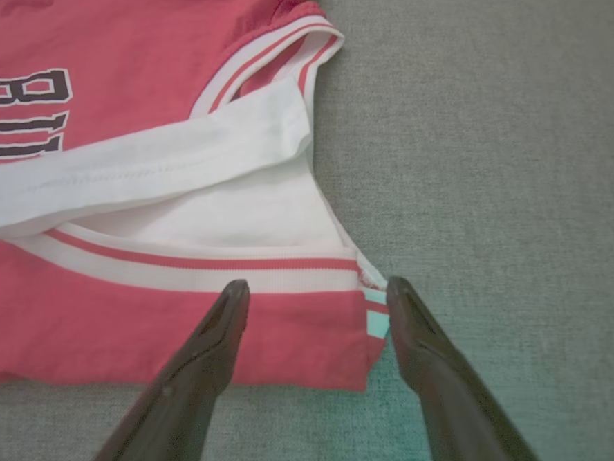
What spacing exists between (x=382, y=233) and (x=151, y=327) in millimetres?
98

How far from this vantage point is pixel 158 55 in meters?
0.191

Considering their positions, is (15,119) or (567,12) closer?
(15,119)

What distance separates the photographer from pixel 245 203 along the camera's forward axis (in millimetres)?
135

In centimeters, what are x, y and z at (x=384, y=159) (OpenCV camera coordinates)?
(3.6, -3.2, 16.0)

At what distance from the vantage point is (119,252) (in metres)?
0.126

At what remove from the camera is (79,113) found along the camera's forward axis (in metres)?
0.175

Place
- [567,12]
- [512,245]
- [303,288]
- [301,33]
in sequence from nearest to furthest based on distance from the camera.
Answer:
[303,288] < [512,245] < [301,33] < [567,12]

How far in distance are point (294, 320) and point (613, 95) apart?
204mm

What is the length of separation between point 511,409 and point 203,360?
115 millimetres

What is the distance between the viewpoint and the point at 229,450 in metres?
0.117

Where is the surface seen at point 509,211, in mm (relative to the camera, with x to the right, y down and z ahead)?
(89, -8, 148)

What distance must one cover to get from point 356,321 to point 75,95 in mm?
183

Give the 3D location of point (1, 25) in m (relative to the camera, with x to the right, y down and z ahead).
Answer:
(-0.191, -0.129, 0.217)

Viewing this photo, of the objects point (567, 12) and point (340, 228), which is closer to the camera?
point (340, 228)

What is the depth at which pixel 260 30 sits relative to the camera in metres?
0.182

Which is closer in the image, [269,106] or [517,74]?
[269,106]

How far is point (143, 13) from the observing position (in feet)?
0.671

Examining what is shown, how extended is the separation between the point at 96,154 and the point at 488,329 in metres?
0.171

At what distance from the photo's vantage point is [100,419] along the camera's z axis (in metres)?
0.122

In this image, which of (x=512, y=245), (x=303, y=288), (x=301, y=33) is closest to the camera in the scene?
(x=303, y=288)

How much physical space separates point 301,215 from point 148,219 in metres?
0.060

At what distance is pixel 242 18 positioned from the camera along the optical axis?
0.181 m
